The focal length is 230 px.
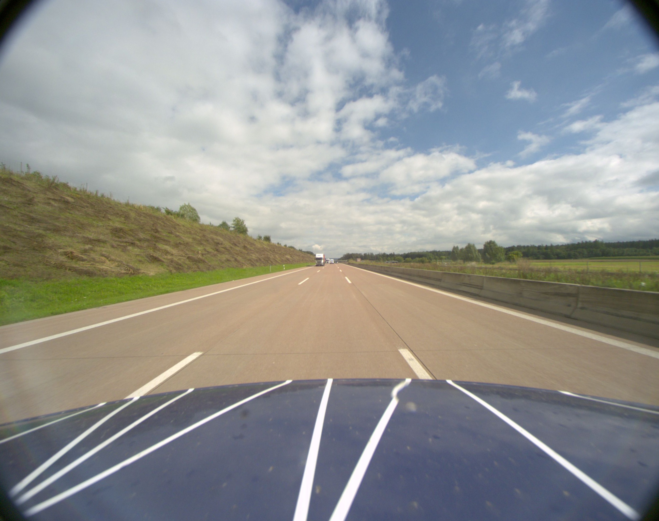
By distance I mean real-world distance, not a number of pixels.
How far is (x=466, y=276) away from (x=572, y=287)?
4.35m

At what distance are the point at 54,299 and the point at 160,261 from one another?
35.7ft

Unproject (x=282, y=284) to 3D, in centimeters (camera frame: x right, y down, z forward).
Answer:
(-357, 157, 1703)

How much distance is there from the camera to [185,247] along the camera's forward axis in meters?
28.0

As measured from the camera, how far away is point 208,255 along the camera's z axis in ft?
102

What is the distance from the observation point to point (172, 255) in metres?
23.7

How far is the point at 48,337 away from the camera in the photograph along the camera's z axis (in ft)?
18.7

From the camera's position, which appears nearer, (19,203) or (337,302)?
(337,302)

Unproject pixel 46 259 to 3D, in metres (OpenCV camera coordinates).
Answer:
(-15.78, -0.18, 12.85)

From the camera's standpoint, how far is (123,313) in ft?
27.1

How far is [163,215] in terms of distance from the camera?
35421mm

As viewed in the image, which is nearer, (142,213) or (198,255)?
(198,255)

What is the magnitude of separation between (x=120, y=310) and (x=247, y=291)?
5.66 m

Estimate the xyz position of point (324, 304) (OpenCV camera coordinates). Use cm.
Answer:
(-25, 158, 891)

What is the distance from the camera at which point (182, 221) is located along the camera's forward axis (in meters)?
39.7

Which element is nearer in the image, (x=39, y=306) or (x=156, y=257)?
(x=39, y=306)

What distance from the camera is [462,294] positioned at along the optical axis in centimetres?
1033

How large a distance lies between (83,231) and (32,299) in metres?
10.8

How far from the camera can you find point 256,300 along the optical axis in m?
10.5

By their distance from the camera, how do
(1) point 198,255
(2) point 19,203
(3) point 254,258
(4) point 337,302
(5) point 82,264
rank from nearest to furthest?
(4) point 337,302, (5) point 82,264, (2) point 19,203, (1) point 198,255, (3) point 254,258

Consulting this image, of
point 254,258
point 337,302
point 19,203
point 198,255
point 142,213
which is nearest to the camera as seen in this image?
point 337,302

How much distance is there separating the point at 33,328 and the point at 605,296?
14442 millimetres

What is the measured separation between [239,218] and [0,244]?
69294 millimetres
